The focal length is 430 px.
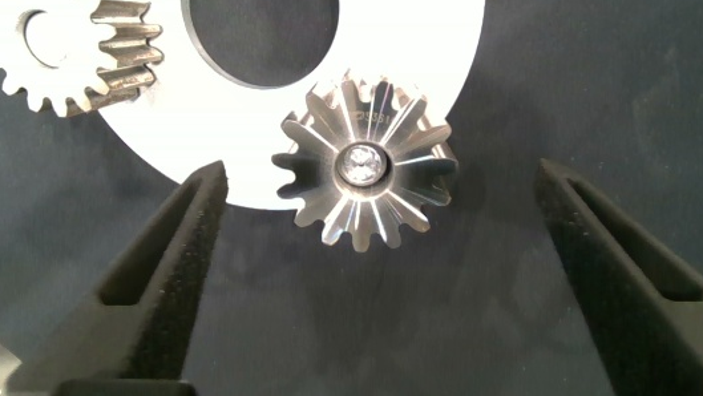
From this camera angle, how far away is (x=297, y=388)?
0.668 ft

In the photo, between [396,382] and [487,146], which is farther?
[396,382]

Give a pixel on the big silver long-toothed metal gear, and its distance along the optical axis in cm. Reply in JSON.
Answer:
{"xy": [366, 160], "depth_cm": 11.2}

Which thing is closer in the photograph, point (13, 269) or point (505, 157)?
point (505, 157)

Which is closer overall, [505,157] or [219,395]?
[505,157]

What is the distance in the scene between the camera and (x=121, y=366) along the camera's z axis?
0.068 meters

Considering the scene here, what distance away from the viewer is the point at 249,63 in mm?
145

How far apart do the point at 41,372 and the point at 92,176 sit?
0.122 m

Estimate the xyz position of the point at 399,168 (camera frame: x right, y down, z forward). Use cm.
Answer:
(1.2, -0.8, 11.2)

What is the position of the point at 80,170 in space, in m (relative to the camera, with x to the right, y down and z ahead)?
(-0.109, -0.011, 0.169)

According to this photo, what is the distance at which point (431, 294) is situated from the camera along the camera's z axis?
178 millimetres

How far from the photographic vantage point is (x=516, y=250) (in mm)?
168

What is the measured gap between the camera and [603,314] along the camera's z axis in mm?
93

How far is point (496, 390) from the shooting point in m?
0.195

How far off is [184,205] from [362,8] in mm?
77

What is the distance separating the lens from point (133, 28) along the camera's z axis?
0.124 metres

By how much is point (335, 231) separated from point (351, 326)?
0.083 meters

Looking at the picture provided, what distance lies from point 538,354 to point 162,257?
162 mm
